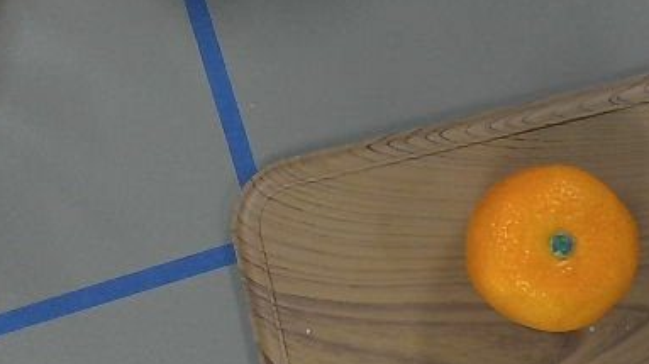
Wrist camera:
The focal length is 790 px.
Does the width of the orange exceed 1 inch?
yes
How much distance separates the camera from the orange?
approx. 12.4 inches
